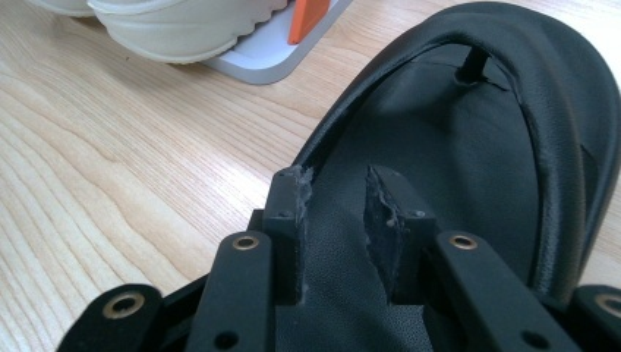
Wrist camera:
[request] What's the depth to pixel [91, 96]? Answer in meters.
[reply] 0.209 meters
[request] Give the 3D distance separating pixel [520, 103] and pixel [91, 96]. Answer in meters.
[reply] 0.239 meters
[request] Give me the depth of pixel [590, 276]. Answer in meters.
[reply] 0.126 meters
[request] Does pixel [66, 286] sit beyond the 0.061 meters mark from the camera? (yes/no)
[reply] yes
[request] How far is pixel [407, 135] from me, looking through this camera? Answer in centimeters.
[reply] 16.6 centimeters
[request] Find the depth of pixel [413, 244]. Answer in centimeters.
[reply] 7.7 centimeters
